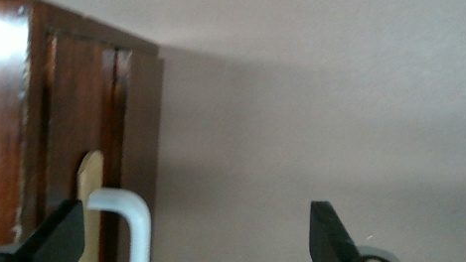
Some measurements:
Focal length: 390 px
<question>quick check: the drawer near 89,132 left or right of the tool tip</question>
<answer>Left</answer>
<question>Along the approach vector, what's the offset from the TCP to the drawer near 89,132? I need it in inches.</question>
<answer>~1.6 in</answer>
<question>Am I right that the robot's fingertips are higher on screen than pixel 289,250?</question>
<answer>Yes</answer>
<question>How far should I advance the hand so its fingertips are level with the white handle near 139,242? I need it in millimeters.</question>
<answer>~31 mm</answer>
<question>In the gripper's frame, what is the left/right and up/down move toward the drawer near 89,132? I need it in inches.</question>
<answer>Left by 2.3 in, up by 1.1 in</answer>
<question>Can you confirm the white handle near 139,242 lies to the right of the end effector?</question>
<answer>No</answer>
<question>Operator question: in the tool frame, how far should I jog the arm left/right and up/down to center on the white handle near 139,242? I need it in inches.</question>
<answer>Left by 1.2 in, down by 1.1 in</answer>
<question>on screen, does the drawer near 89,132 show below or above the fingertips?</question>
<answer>Above</answer>
